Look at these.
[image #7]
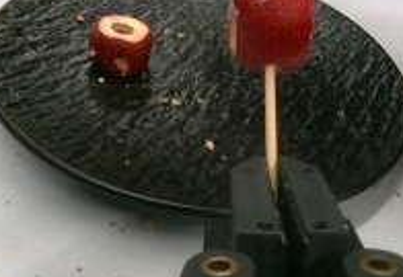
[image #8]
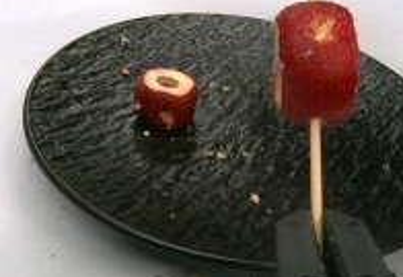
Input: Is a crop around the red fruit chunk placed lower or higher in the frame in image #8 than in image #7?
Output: Lower.
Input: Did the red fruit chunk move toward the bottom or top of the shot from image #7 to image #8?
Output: Bottom.
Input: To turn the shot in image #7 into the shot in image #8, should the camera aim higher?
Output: Yes.
